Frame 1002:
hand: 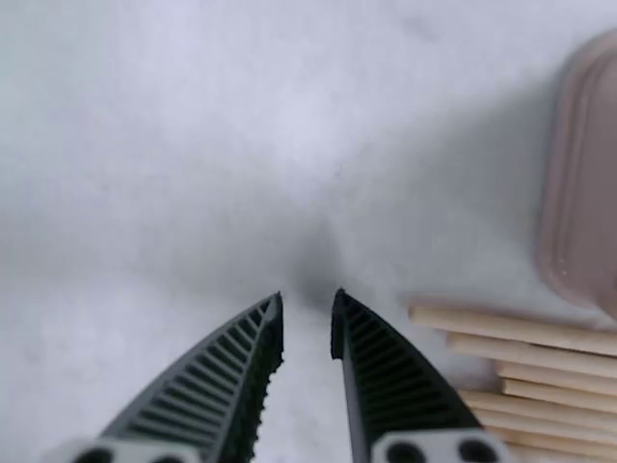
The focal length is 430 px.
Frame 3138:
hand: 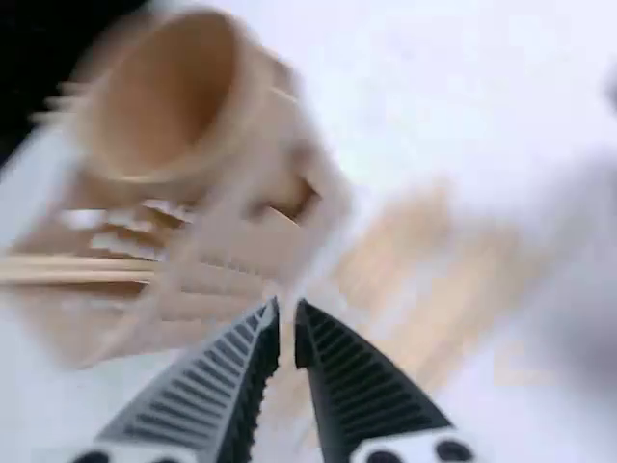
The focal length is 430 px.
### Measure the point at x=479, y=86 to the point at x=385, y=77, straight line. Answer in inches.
2.9 in

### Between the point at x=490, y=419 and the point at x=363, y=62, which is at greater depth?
the point at x=363, y=62

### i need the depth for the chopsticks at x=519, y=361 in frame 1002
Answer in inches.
5.0 in

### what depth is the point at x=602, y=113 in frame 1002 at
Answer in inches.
4.4 in

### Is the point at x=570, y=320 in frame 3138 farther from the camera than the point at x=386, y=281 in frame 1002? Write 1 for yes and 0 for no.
1

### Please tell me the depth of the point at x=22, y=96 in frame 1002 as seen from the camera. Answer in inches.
4.8 in

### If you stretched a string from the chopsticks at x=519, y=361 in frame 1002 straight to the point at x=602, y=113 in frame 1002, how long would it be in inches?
2.8 in

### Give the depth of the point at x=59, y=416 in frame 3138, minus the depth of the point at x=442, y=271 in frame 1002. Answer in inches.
9.4 in

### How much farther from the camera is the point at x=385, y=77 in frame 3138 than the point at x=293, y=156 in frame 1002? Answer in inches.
9.2 in

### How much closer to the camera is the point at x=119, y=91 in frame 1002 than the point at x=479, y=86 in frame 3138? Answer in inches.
8.3 in

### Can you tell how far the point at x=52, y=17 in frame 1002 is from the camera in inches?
4.6 in

